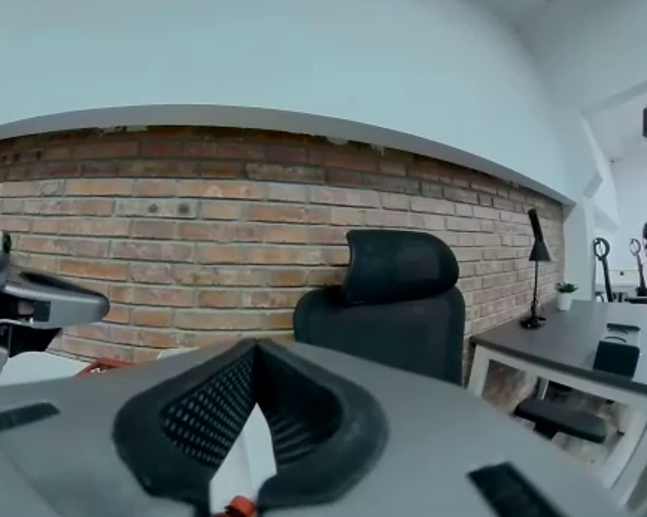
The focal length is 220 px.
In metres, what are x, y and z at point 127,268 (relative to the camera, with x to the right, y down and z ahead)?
(-0.486, 0.045, 0.436)

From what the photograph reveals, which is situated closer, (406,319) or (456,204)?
(406,319)

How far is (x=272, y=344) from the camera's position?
0.104 meters

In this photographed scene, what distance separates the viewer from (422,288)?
0.561 meters

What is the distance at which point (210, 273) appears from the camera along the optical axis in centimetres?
52.1

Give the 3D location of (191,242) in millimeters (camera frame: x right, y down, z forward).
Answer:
(-327, -34, 499)

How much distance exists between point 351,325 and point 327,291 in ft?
0.292

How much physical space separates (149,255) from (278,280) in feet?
1.122

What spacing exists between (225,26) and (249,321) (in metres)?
0.796

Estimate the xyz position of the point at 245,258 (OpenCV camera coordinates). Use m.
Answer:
(-0.197, 0.003, 0.553)

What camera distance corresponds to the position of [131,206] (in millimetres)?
431

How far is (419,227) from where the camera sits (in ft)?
2.506

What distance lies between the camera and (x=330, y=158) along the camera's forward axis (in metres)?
0.636

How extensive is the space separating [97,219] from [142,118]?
298 mm

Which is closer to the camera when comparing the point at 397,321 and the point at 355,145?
the point at 397,321

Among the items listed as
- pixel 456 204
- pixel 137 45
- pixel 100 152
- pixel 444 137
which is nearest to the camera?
pixel 137 45

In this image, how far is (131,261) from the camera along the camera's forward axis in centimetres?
44.0

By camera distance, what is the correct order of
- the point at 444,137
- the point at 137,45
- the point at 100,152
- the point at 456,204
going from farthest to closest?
1. the point at 456,204
2. the point at 444,137
3. the point at 100,152
4. the point at 137,45

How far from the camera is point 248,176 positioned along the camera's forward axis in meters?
0.547

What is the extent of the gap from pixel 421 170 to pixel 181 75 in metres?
0.800

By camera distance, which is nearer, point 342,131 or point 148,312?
point 148,312

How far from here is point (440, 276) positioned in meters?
0.568

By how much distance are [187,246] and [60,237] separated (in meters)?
0.386
